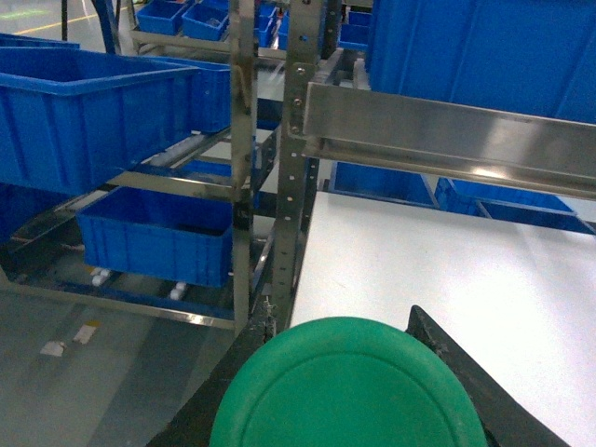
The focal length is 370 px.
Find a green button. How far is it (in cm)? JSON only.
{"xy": [349, 396], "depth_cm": 6.2}
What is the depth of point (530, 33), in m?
0.445
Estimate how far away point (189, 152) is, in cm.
93.2
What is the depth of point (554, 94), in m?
0.477
